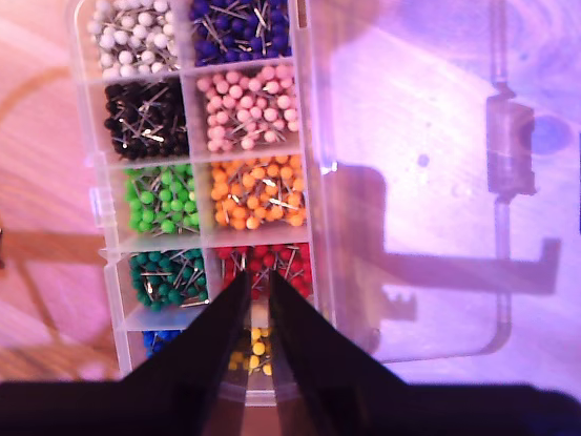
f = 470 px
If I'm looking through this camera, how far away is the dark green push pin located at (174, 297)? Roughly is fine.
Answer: 152 mm
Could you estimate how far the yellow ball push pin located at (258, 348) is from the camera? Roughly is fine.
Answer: 151 mm
